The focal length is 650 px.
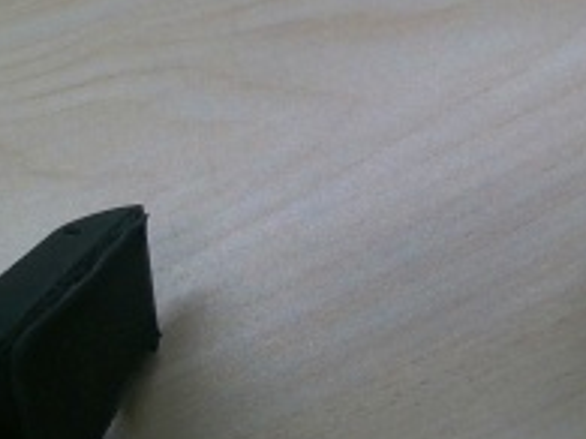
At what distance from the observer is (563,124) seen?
4.55 inches

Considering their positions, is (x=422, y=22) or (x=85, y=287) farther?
(x=422, y=22)

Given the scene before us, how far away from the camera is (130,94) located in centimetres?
12.8

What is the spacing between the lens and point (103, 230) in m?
0.086

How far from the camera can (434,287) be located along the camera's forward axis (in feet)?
0.341

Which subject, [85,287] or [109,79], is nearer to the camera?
[85,287]

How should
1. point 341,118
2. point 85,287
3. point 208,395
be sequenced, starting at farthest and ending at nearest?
point 341,118 > point 208,395 > point 85,287

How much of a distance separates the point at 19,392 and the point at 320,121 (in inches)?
2.85

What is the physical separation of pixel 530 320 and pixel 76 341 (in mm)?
66

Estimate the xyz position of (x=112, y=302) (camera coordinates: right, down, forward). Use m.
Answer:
(-0.022, 0.010, 0.083)

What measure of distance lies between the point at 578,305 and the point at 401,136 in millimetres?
42

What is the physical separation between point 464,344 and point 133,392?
0.051 m

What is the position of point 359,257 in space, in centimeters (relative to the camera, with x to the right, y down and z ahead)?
(1.1, 0.6, 10.8)

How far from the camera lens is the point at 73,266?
0.255 ft

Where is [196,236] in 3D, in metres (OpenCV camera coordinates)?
(-0.016, 0.003, 0.112)

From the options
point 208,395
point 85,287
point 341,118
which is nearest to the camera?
point 85,287

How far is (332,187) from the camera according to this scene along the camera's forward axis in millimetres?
114

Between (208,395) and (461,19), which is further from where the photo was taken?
(461,19)

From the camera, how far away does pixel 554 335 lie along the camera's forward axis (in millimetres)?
98

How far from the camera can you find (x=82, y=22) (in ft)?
0.451

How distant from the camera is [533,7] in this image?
129 millimetres

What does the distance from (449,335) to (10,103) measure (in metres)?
0.092

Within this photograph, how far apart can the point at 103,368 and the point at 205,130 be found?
0.054 m
